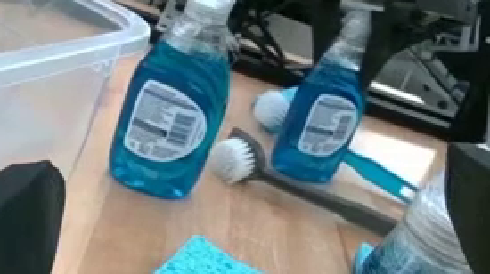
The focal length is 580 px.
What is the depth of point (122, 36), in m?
0.279
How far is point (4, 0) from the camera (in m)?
0.353
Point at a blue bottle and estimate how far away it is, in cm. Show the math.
Position in the image: (323, 116)
Endpoints: (302, 83), (360, 109)
Span in pixels = √((360 − 302)² + (109 − 83)²) = 64 px
Real span ≈ 5.5 cm
Depth = focal length × real span ÷ span in pixels = 580 × 5.5 ÷ 64 = 49.8 cm
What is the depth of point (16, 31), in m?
0.353
